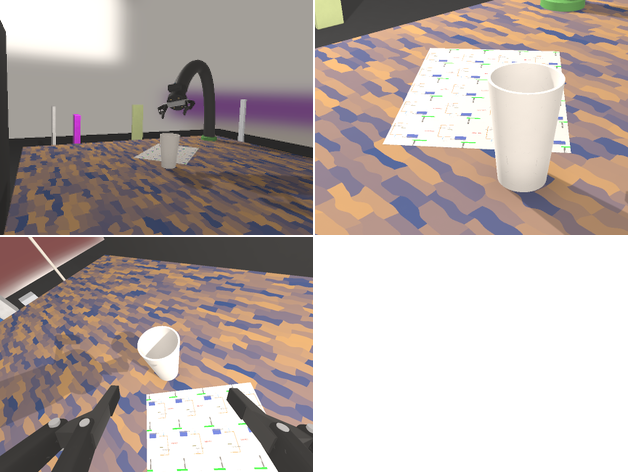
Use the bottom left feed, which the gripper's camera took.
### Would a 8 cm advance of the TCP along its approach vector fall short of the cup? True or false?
true

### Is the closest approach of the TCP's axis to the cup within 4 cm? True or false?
true

